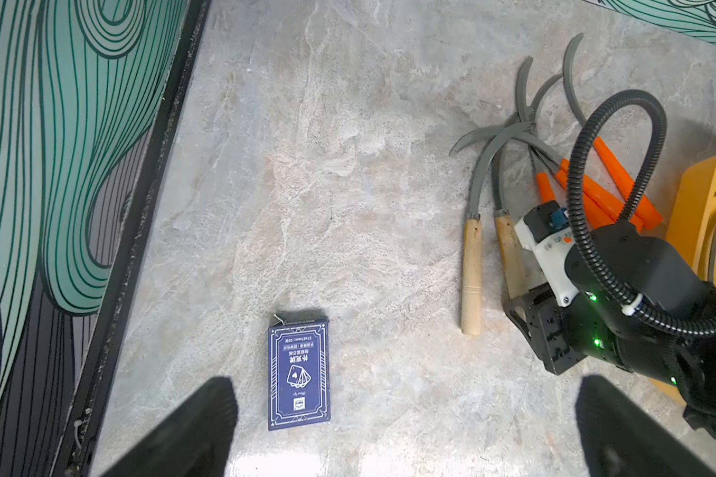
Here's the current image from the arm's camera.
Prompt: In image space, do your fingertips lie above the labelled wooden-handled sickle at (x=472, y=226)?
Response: No.

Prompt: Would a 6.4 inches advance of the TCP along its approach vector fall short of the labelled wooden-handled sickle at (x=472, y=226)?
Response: Yes

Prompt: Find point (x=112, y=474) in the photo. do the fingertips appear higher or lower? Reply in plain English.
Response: The fingertips are higher in the photo.

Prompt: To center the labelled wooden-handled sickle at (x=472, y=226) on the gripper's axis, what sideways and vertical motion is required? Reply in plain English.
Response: To line the gripper up with the labelled wooden-handled sickle at (x=472, y=226) in its own frame, it should move 3.3 inches right and 5.9 inches down.

